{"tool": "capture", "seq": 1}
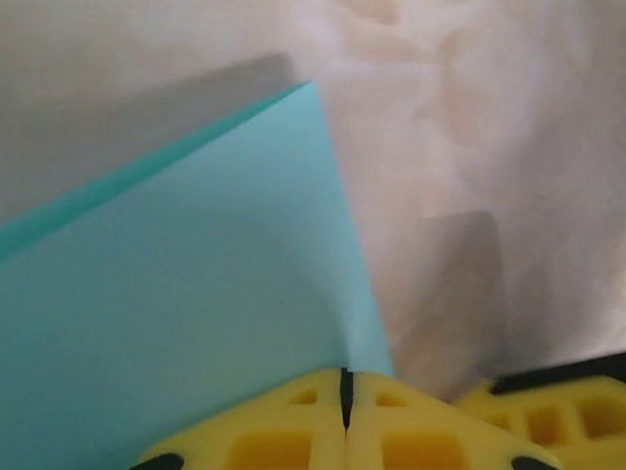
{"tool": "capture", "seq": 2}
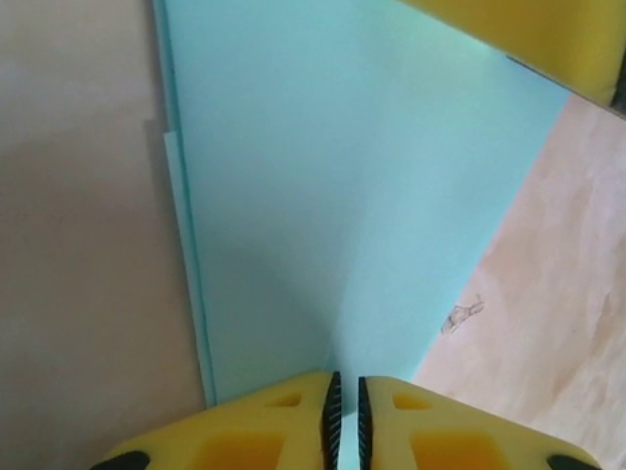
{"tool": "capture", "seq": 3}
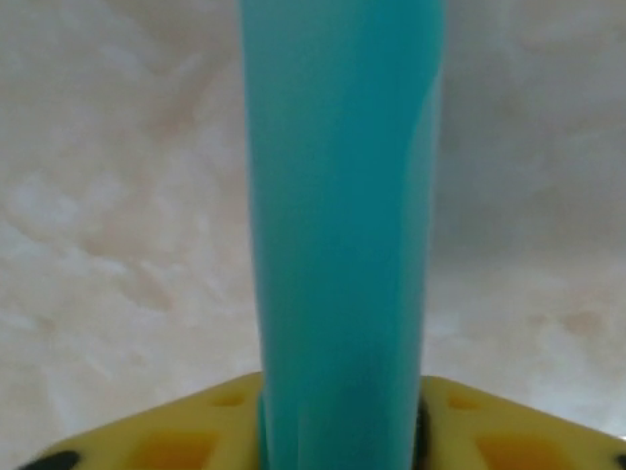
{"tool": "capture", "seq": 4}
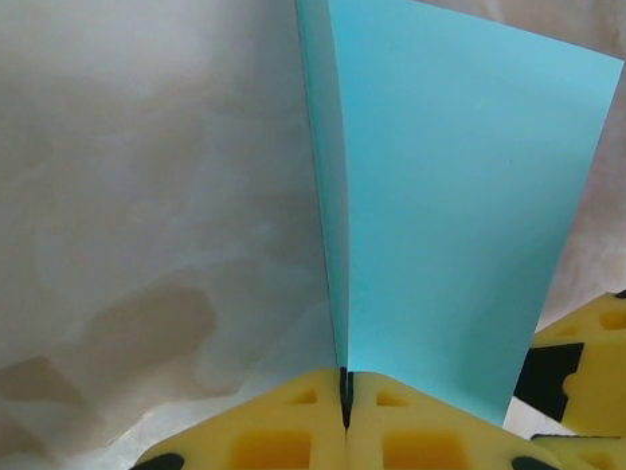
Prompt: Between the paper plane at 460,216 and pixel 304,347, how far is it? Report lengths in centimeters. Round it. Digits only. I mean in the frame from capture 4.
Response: 5

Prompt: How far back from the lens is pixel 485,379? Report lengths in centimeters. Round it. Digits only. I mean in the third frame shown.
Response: 15

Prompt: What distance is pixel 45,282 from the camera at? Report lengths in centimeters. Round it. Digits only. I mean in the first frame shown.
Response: 7

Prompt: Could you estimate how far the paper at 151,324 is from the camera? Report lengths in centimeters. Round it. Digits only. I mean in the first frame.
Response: 7

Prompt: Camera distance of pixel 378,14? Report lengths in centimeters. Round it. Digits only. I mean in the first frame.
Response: 9

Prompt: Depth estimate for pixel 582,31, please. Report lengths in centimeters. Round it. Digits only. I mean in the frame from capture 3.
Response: 13

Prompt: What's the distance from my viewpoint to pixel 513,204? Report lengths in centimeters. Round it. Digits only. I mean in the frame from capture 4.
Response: 12

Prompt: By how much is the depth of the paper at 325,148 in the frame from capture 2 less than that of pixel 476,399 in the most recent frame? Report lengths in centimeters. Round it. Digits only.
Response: 5

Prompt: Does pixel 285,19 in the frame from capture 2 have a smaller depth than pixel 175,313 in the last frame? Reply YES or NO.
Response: YES

